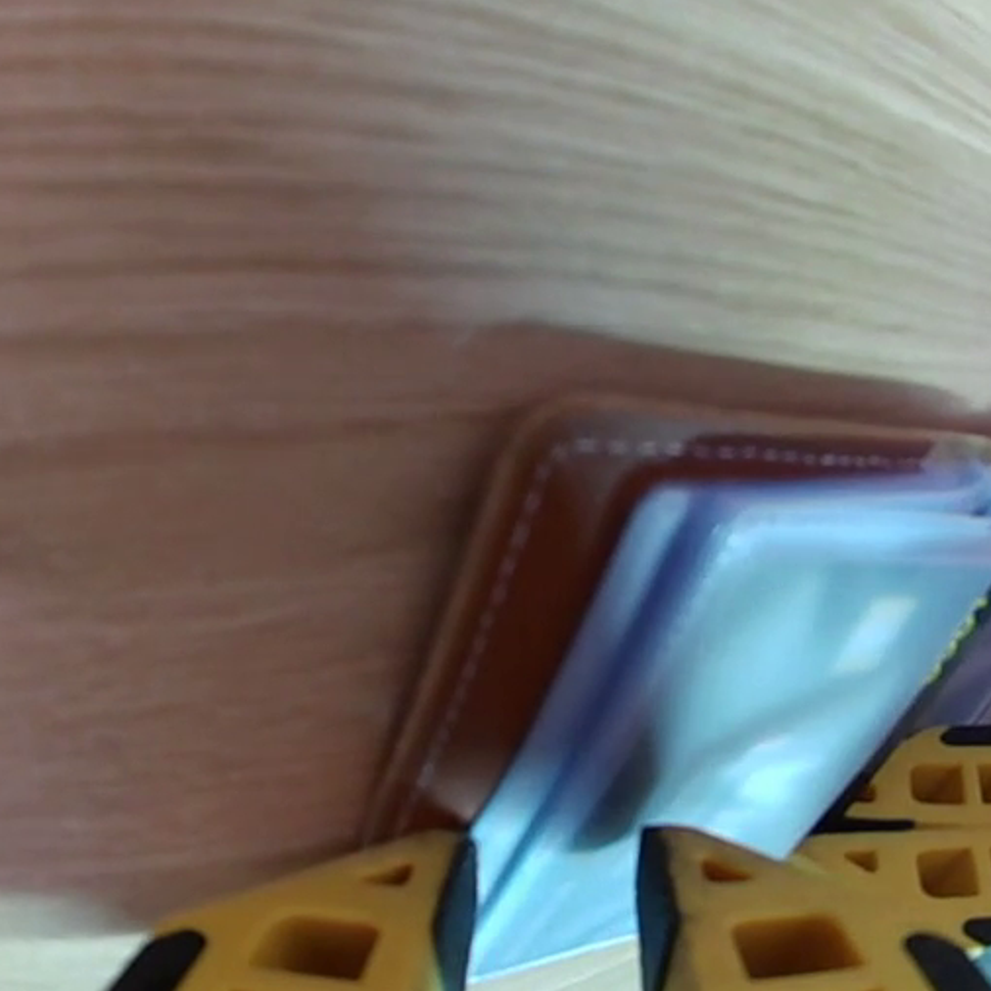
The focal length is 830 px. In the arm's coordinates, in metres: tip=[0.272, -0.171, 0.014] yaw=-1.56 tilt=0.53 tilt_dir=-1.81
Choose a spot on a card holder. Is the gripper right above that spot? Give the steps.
Card holder: at (516, 525)
Spot straight below the gripper: (555, 849)
Offset right in the image ≈ -0.001 m
Offset up in the image ≈ 0.048 m
Image right, in the arm's axes = (cos(yaw), sin(yaw)) = (cos(-1.56), sin(-1.56)) = (0.011, -1.000)
Image up, in the arm's axes = (-sin(yaw), cos(yaw)) = (1.000, 0.011)
Move = offset right · image right + offset up · image up = -0.001 · (0.011, -1.000) + 0.048 · (1.000, 0.011) = (0.048, 0.002) m
Target = tip + move = (0.272, -0.171) + (0.048, 0.002) = (0.320, -0.169) m
Length of the move = √(0.048² + 0.002²) = 0.048 m
Lined up (within 0.02 m)? 0.048 ≥ 0.02, so no
